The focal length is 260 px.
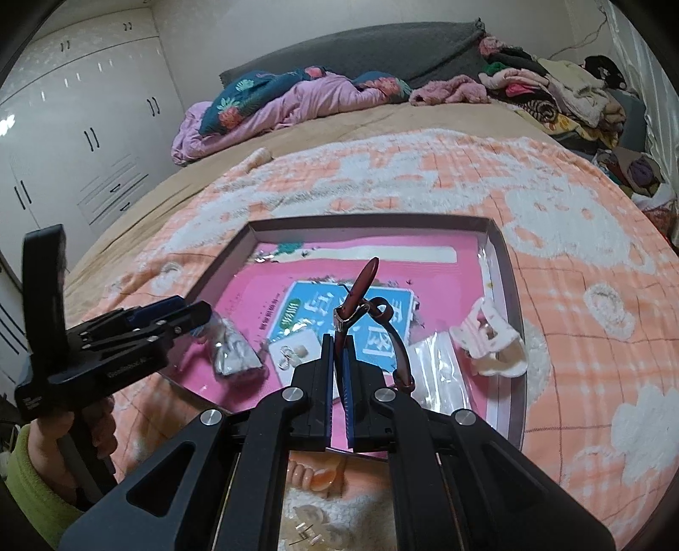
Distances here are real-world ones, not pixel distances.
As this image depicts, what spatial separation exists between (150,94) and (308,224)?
2870mm

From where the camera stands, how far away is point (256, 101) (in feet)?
3.821

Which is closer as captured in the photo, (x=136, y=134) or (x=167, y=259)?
(x=167, y=259)

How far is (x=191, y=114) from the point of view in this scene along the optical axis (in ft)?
4.294

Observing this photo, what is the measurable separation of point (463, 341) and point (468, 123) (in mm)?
844

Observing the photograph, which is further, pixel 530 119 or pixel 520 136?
pixel 530 119

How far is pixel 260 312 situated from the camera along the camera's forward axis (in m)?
0.258

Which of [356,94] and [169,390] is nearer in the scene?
[169,390]

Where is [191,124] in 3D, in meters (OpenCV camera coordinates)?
(-0.963, -1.016, 1.298)

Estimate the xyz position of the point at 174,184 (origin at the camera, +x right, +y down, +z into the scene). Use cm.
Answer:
(-79.8, -46.2, 103.1)

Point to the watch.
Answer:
(360, 296)

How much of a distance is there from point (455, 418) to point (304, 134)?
110.2 centimetres

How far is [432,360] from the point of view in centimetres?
16.6

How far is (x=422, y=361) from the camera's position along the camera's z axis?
0.171m

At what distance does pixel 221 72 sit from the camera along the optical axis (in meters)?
1.722

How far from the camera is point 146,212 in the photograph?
80.9 cm

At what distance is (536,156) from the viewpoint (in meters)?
0.404

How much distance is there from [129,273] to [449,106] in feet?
4.358
